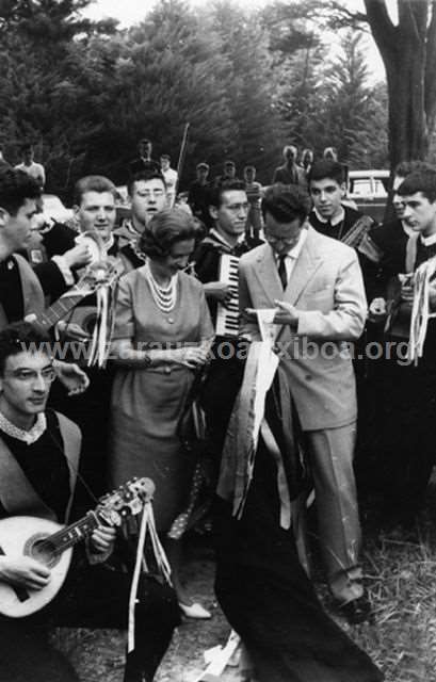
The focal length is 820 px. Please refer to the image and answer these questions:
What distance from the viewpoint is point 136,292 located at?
4.00 m

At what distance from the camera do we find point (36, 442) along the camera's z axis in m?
3.38

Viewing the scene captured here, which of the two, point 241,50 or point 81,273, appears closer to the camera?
point 81,273

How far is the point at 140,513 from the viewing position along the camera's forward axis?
3.31 meters

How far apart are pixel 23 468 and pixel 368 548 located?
2.13 m

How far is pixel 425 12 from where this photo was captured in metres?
10.6

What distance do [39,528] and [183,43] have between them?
26.0 meters

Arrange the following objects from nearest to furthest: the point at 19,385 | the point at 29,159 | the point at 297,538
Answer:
the point at 19,385 → the point at 297,538 → the point at 29,159

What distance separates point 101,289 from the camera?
154 inches

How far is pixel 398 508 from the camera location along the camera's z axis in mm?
4785

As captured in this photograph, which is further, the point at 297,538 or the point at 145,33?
the point at 145,33

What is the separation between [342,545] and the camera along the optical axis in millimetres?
3996

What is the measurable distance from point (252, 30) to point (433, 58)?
26687 mm

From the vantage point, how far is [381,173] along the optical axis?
70.1 ft

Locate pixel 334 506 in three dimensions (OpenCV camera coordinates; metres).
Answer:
(0.57, 0.81, 4.01)

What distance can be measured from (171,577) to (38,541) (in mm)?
968

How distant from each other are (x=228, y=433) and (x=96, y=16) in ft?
74.1

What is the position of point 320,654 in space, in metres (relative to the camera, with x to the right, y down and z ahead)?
(0.41, 1.25, 3.25)

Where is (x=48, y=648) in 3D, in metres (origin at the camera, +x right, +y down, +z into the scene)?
(-0.65, 1.18, 3.15)

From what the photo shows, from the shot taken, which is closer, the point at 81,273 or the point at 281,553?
the point at 281,553

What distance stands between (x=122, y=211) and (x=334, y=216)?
9211 millimetres

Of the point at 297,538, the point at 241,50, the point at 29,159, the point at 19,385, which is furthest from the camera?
the point at 241,50

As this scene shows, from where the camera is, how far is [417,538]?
4609 mm
